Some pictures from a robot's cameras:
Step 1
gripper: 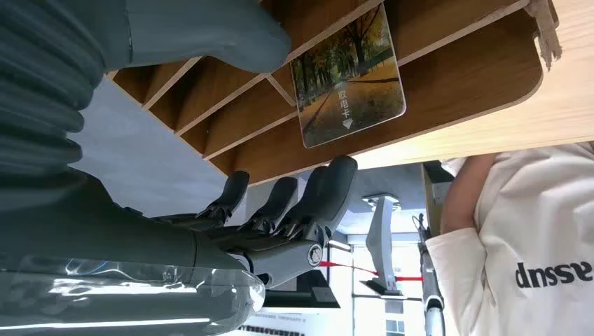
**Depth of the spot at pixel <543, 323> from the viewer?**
Around 616 mm.

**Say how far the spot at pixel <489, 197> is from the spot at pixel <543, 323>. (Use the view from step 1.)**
It comes to 281 mm.

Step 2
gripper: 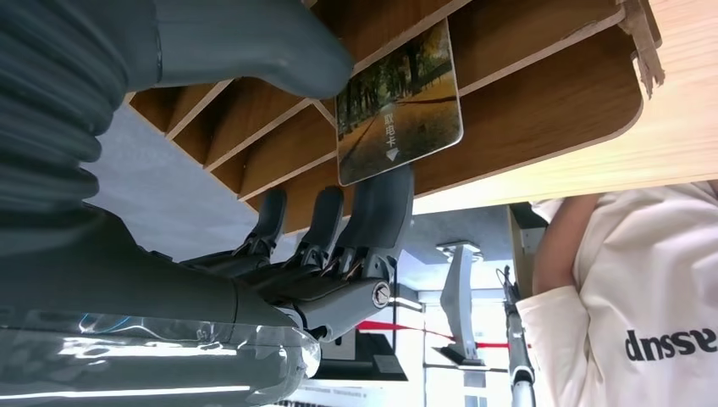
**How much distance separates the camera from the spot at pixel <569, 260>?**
Around 755 mm.

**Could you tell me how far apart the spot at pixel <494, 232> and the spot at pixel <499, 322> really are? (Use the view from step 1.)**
Somewhere around 196 mm.

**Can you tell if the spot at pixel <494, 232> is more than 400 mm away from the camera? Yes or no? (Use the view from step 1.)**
yes

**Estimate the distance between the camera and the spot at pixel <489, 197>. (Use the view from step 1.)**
Looks like 743 mm.

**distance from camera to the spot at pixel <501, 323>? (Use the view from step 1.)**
Its depth is about 655 mm.

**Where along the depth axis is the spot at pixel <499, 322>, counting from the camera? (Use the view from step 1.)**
Maybe 659 mm.

